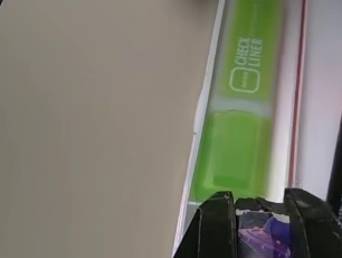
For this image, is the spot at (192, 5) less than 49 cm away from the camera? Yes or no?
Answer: Yes
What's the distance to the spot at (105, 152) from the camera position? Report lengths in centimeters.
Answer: Approximately 17.6 cm.
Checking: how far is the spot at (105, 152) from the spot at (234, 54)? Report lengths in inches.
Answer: About 2.5 in apart.
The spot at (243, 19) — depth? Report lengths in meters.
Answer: I'd estimate 0.186 m.
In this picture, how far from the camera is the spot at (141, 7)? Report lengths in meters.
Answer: The spot at (141, 7) sits about 0.210 m away.
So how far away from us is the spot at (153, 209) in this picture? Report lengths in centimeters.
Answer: The depth is 16.3 cm.
